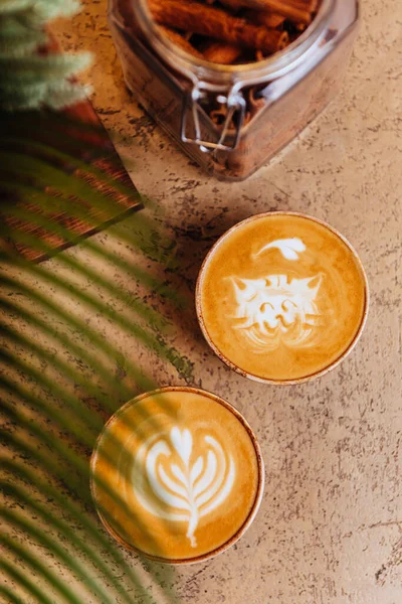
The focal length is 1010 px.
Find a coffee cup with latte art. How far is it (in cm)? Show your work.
Pixel: (282, 297)
Edges: (196, 303), (367, 293)
Span in the image = sqrt((367 - 196)^2 + (303 - 293)^2) = 171 px
Physical span: about 9.5 cm
Distance = focal length * physical span / span in the image = 1010 * 9.5 / 171 = 56.1 cm
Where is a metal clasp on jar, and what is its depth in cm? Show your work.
Pixel: (195, 110)
Edges: (202, 150), (221, 89)
Span in the image = sqrt((221 - 202)^2 + (150 - 89)^2) = 64 px
Physical span: about 3.2 cm
Distance = focal length * physical span / span in the image = 1010 * 3.2 / 64 = 50.5 cm
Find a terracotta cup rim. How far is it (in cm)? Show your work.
Pixel: (256, 498)
Edges: (164, 388), (204, 561)
Span in the image = sqrt((204 - 164)^2 + (561 - 388)^2) = 178 px
Physical span: about 9.7 cm
Distance = focal length * physical span / span in the image = 1010 * 9.7 / 178 = 55.0 cm
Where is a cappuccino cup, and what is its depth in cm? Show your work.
Pixel: (177, 475)
Edges: (171, 387), (183, 562)
Span in the image = sqrt((183 - 171)^2 + (562 - 387)^2) = 175 px
Physical span: about 9.7 cm
Distance = focal length * physical span / span in the image = 1010 * 9.7 / 175 = 56.0 cm
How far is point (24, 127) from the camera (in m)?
0.487
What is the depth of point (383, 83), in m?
0.590
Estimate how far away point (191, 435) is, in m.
0.562
